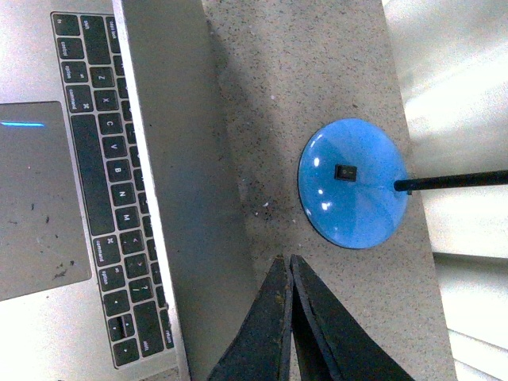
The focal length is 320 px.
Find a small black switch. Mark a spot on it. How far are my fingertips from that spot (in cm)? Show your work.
Where the fingertips would meet: pixel (279, 265), depth: about 10.0 cm
Small black switch: pixel (345, 171), depth: about 29.8 cm
Ahead = object depth - fingertip depth = 29.8 - 10.0 = 19.8 cm
Right of the fingertips: about 7.8 cm
Down from the fingertips: about -4.4 cm
Straight-line distance = sqrt(ahead^2 + right^2 + down^2) = sqrt(19.8^2 + 7.8^2 + (-4.4)^2) = 21.7 cm
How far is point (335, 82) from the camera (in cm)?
35.1
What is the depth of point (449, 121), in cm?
34.4
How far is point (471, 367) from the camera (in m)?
0.362
